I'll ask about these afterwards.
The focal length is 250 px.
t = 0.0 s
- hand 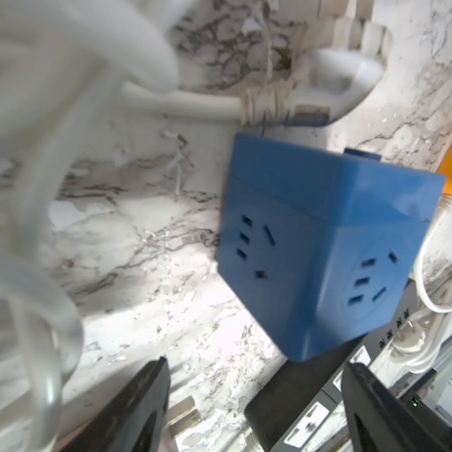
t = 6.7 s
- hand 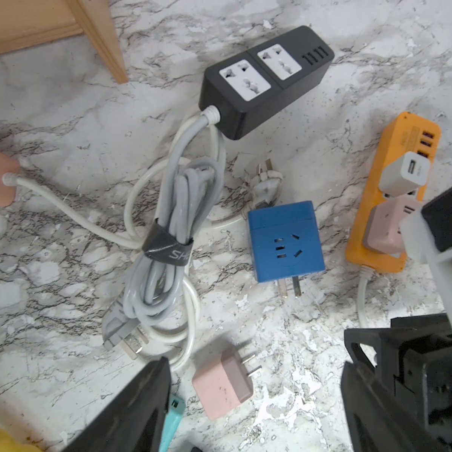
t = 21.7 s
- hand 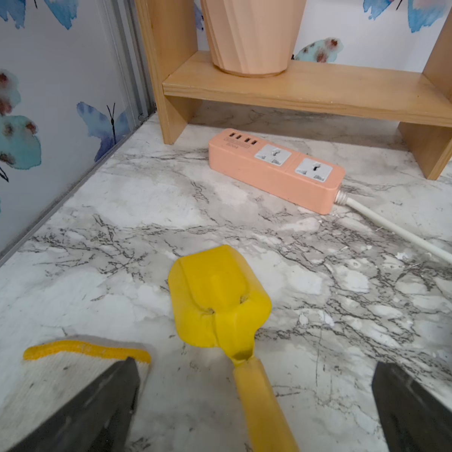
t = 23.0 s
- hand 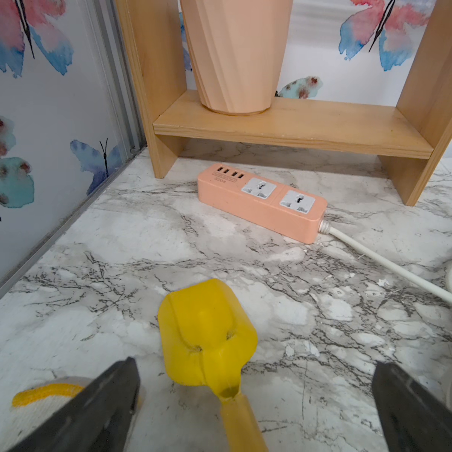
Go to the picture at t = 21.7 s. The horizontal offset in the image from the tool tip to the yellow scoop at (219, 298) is two centimetres left.
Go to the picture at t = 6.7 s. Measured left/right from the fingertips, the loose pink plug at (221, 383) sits three centimetres left.
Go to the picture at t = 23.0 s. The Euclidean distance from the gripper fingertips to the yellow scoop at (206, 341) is nine centimetres.
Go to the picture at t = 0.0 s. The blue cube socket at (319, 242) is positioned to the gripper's right.
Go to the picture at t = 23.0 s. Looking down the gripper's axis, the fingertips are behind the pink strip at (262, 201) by twenty centimetres.
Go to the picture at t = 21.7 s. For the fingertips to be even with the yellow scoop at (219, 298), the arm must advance seven centimetres.
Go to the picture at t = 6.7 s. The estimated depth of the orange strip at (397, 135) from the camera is twenty-seven centimetres.
